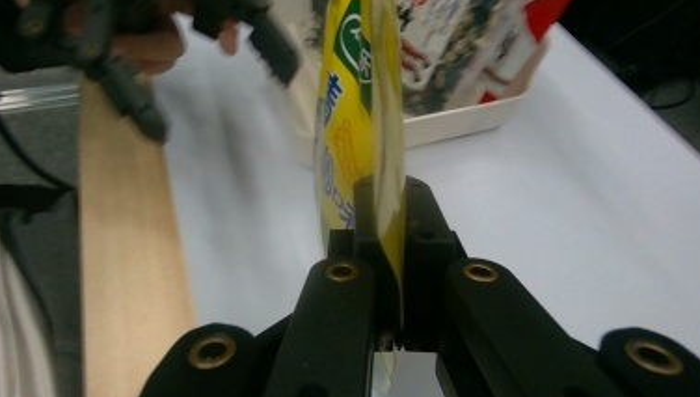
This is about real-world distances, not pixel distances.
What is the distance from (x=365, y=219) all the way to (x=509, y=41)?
0.27 metres

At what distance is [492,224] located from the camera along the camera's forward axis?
1.110 feet

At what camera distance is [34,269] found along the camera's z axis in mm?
319

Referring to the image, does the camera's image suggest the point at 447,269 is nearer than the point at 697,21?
Yes

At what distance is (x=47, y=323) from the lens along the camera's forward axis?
0.29 meters

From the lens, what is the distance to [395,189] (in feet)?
0.29

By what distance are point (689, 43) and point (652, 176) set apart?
1.56m

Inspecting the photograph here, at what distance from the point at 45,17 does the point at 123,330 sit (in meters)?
0.20

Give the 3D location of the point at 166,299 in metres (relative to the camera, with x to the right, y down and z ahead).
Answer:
(-0.134, 0.074, 0.296)

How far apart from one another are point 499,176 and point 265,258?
22.0cm

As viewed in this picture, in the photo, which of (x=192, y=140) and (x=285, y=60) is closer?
(x=285, y=60)

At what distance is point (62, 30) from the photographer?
7.26 inches

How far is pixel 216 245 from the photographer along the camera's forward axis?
11.96 inches

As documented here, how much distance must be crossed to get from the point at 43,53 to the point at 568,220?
37.7 centimetres

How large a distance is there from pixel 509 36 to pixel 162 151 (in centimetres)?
30.6

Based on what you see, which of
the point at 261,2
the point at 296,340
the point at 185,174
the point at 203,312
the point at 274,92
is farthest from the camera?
the point at 274,92

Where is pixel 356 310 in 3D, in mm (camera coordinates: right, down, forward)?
(1, 17, 63)

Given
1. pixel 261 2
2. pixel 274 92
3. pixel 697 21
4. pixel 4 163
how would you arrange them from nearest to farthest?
pixel 261 2, pixel 274 92, pixel 4 163, pixel 697 21

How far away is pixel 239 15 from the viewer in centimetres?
22.4

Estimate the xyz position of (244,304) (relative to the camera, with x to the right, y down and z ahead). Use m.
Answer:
(-0.073, 0.073, 0.282)

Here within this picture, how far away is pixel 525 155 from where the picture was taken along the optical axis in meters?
0.39

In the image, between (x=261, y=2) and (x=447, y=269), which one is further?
(x=261, y=2)

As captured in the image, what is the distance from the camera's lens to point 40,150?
109.0cm
